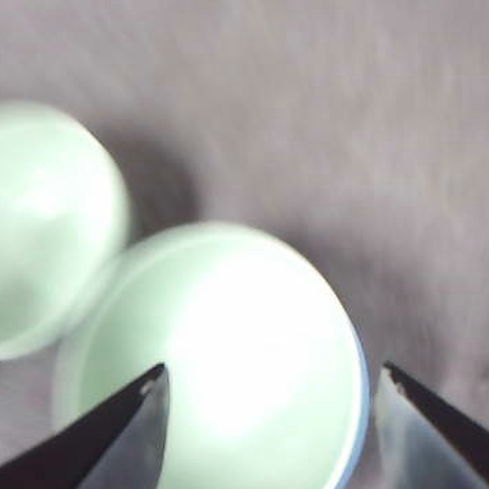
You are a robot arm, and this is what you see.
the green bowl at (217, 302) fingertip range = 18 cm
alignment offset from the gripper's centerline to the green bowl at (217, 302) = left: 3 cm, then down: 6 cm
